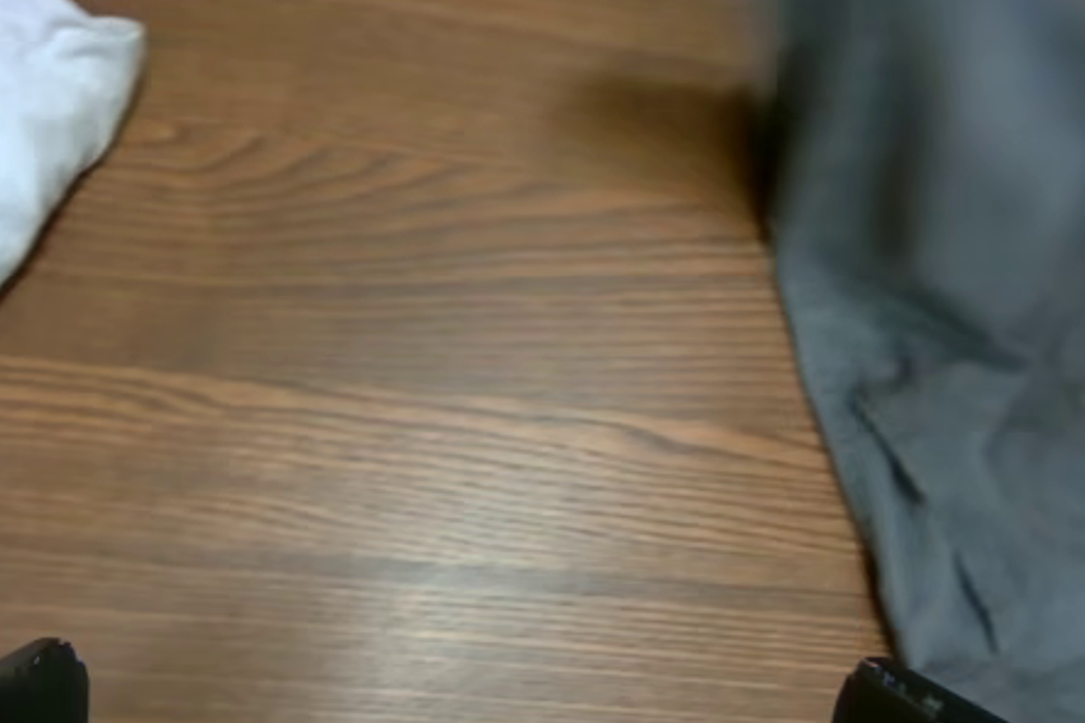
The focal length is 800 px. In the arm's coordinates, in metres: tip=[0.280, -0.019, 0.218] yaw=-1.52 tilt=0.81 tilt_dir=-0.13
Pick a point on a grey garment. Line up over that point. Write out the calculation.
Grey garment: at (1059, 582)
Where the gripper would land: (354, 680)
Error right in the image ~ 0.329 m
Error up in the image ~ 0.046 m
Image right, in the arm's axes = (cos(yaw), sin(yaw)) = (cos(-1.52), sin(-1.52)) = (0.051, -0.999)
Image up, in the arm's axes = (-sin(yaw), cos(yaw)) = (0.999, 0.051)
Move = error right * image right + error up * image up = 0.329 * (0.051, -0.999) + 0.046 * (0.999, 0.051) = (0.063, -0.326) m
New position = tip + move = (0.280, -0.019) + (0.063, -0.326) = (0.343, -0.345) m
Length of the move = sqrt(0.063**2 + (-0.326)**2) = 0.332 m
Lined up already (within 0.02 m)? 0.332 >= 0.02, so no
